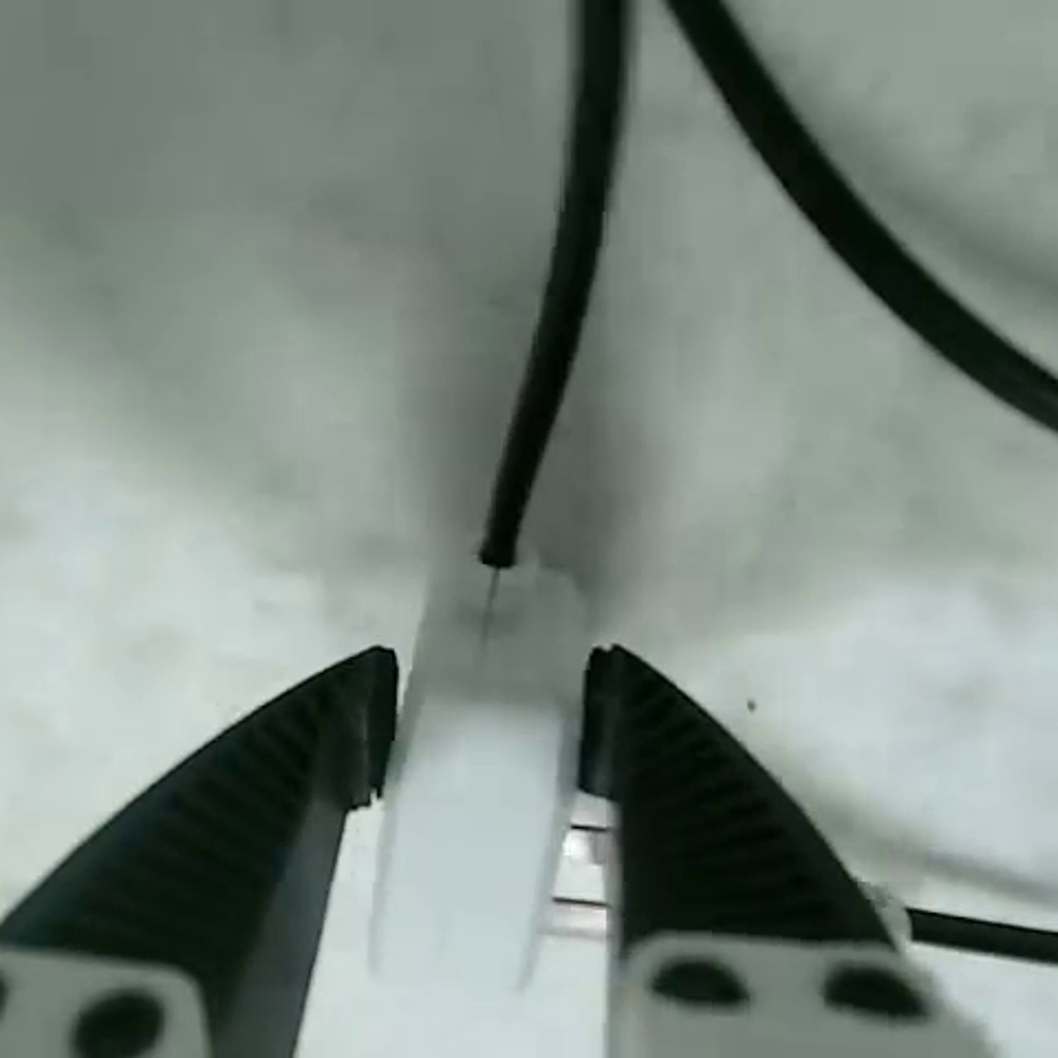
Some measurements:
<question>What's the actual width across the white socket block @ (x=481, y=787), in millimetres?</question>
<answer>23 millimetres.</answer>
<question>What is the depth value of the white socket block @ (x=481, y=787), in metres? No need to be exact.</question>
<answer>0.12 metres.</answer>
